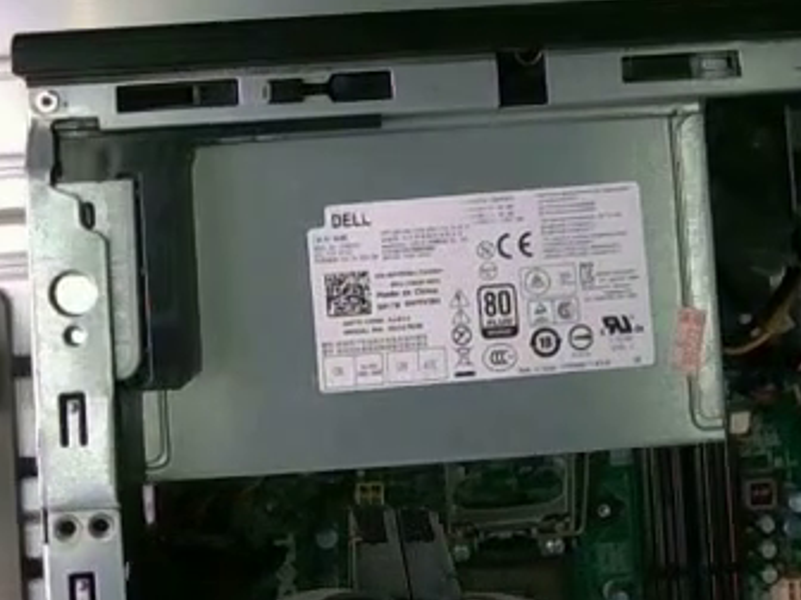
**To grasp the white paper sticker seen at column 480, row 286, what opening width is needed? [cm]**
about 4.2 cm

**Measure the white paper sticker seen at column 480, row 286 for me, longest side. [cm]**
about 7.8 cm

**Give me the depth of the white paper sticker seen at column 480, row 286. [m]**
about 0.217 m

